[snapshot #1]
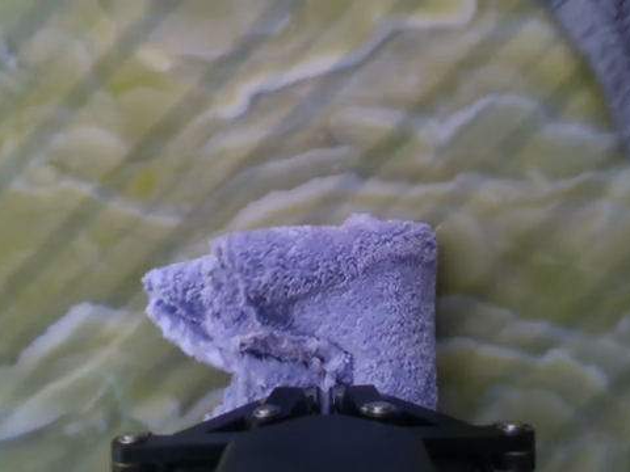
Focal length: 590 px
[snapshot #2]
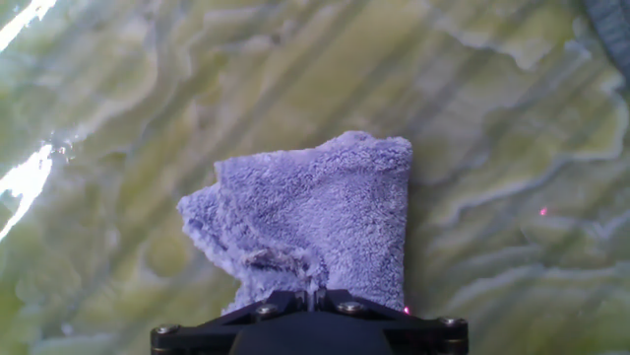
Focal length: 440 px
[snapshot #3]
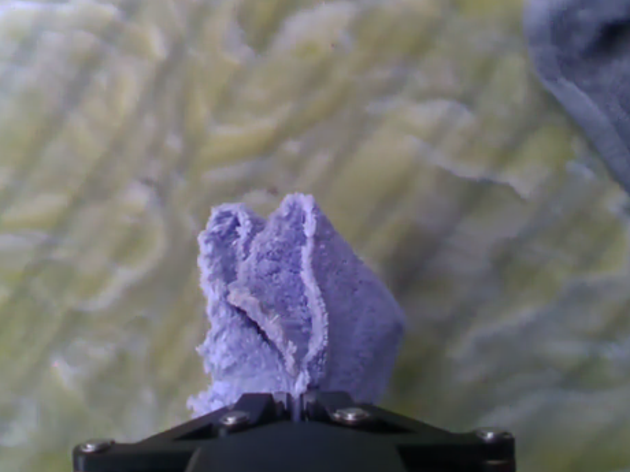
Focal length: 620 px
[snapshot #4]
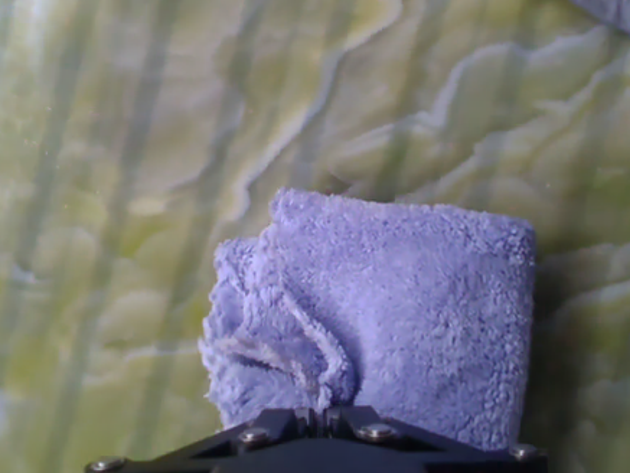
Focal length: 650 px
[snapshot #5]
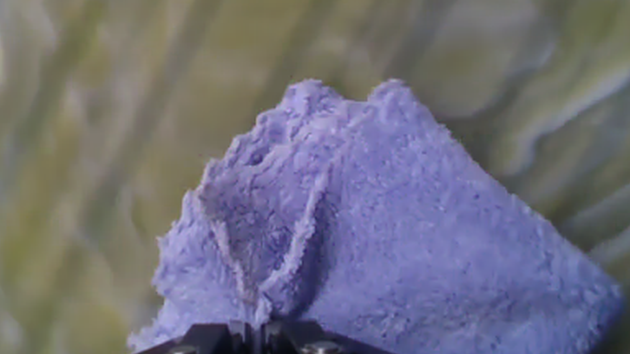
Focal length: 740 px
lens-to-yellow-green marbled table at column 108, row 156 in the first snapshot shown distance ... 11.3 in
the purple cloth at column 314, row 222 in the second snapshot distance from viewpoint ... 9.0 in
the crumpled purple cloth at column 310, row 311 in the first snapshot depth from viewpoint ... 8.8 in
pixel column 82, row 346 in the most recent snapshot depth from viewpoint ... 12.7 in
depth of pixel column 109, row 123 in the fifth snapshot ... 12.4 in
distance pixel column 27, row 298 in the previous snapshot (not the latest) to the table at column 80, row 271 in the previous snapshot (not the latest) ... 1.2 in
